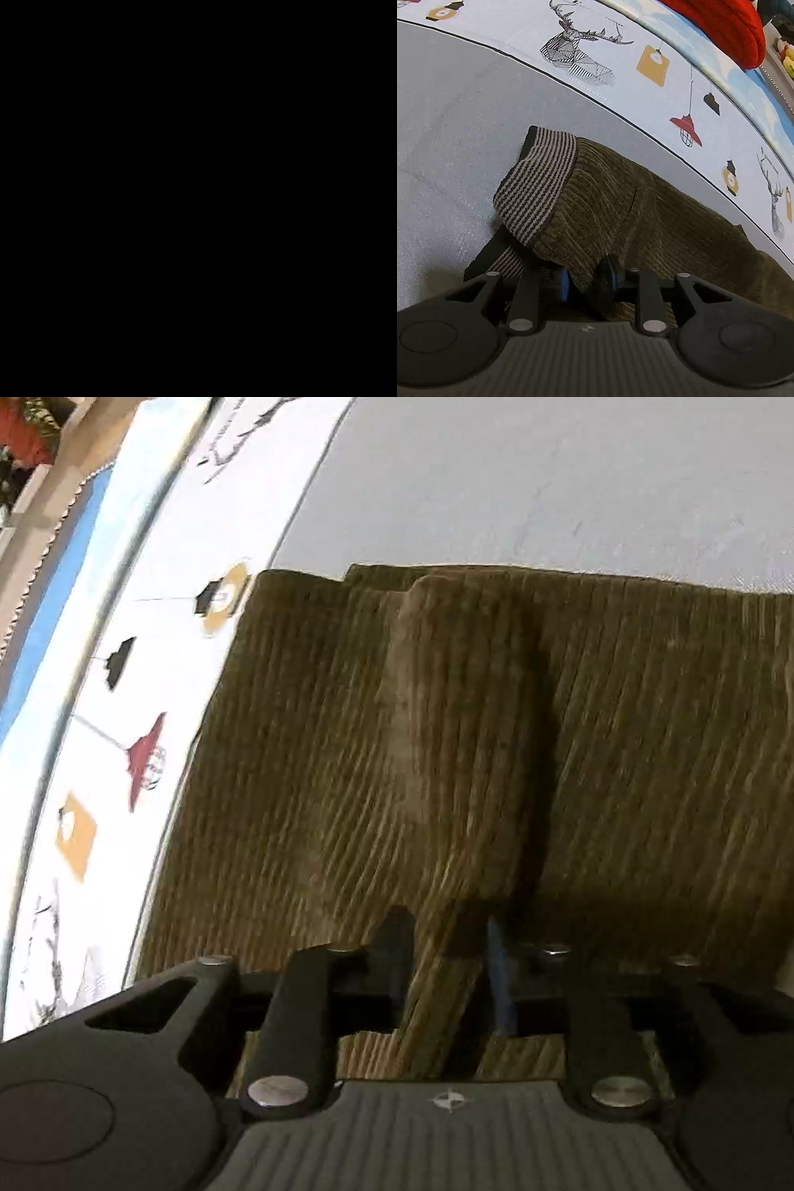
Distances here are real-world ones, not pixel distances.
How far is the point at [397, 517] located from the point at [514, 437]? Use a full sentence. Between the point at [397, 517] and the point at [514, 437], the distance is 0.077 m.
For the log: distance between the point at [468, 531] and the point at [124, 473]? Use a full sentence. Taking depth into account, the point at [468, 531] and the point at [124, 473] are 0.703 m apart.
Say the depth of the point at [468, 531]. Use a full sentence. From the lens, the point at [468, 531] is about 0.256 m away.
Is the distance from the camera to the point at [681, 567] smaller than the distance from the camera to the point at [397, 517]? yep
